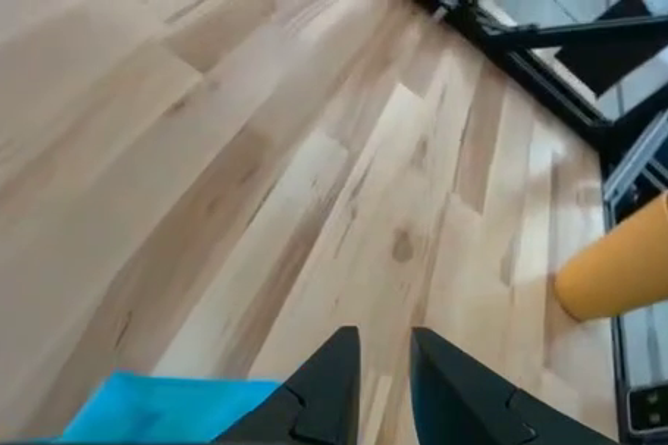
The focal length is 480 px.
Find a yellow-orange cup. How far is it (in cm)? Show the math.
Pixel: (659, 257)
Edges: (626, 219), (652, 303)
Span in the image = sqrt((652 - 626)**2 + (303 - 219)**2) = 88 px
Real span ~ 7.6 cm
Depth = focal length * real span / span in the image = 480 * 7.6 / 88 = 41.5 cm
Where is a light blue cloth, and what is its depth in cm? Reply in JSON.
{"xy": [144, 410], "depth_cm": 21.5}
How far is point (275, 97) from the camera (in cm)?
39.2
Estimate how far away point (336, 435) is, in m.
0.06
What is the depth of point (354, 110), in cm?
44.0
